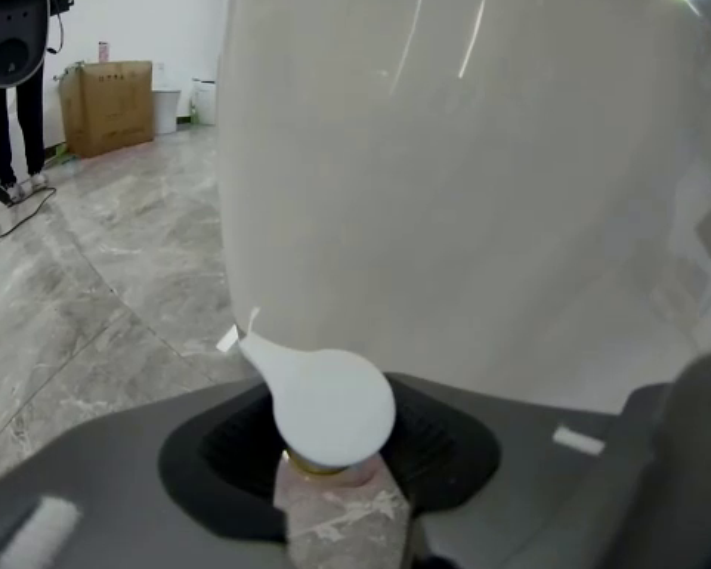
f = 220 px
Check if the point at (204, 173) is closer to camera than the point at (155, 370). (yes/no)

No.

Does the point at (136, 138) fall at a range of less than 50 centimeters from the camera? (yes/no)

No.

In this picture, how far from the camera is the point at (123, 250) in centimetres? A rough figure will do. Tell me briefly.

The camera is 38 centimeters from the point at (123, 250).

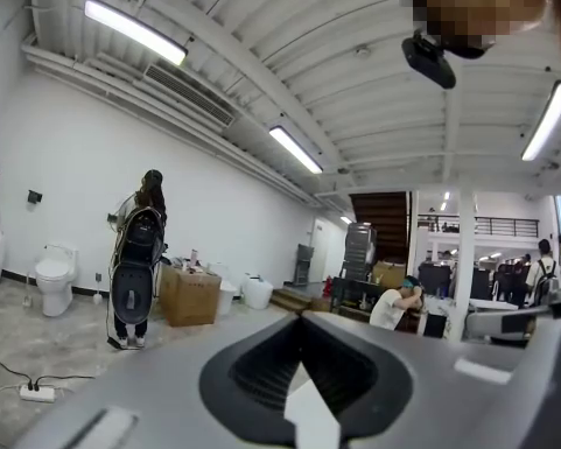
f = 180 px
Check if the point at (165, 133) is closer to camera than the point at (281, 275). (yes/no)

Yes.

Does the point at (176, 245) fall at a range of less than 560 centimeters from the camera? (yes/no)

Yes.

In this picture, how far from the camera is the point at (357, 236) in centimetres? A rough figure will do. Tell me briefly.

The camera is 333 centimeters from the point at (357, 236).

